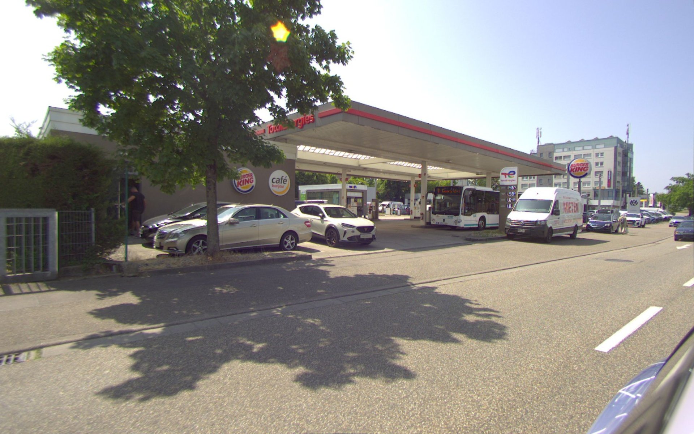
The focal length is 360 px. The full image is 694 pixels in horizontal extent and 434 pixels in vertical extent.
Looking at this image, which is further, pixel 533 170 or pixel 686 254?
pixel 533 170

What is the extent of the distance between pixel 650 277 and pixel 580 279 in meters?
1.83

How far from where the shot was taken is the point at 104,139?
7602 mm

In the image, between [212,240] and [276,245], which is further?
[276,245]

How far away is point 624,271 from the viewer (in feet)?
30.4

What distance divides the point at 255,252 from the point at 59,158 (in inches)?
205

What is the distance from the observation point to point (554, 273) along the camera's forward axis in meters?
9.22

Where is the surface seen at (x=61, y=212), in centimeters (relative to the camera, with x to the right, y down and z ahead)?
(-550, -1, 704)

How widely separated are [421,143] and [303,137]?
7037 millimetres

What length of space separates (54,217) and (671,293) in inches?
452

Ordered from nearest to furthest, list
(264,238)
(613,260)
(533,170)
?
(264,238), (613,260), (533,170)

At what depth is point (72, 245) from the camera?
280 inches

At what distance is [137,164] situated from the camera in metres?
8.00

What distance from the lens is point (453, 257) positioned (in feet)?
36.9

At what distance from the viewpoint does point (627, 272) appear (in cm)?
934

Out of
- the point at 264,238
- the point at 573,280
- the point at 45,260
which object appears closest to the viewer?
the point at 45,260

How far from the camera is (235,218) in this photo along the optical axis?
38.9ft

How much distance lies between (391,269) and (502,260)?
171 inches

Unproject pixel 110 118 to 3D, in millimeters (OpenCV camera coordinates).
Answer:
(-4815, -1893, 7441)

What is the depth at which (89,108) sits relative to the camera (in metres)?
7.78

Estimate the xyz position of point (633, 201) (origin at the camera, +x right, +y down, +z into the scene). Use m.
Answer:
(40.34, -1.54, 49.66)

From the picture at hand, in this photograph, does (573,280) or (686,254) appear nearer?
(573,280)

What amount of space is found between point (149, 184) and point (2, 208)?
267 cm
